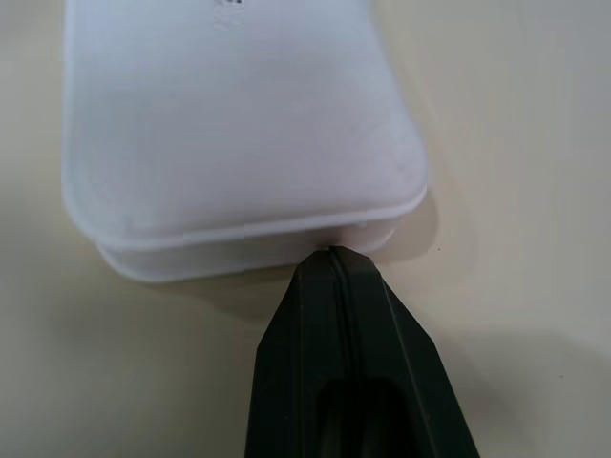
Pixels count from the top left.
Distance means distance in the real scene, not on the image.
[INFO] point (318, 126) ↔ point (216, 190) distance: 2.8 cm.
[INFO] camera-to-point (315, 44) distance: 9.6 cm.
[INFO] closer one (point (216, 190), point (471, 239)): Point (216, 190).
[INFO] point (369, 146) distance from lens: 8.6 cm.
[INFO] point (318, 126) z distance from camera: 8.6 cm.
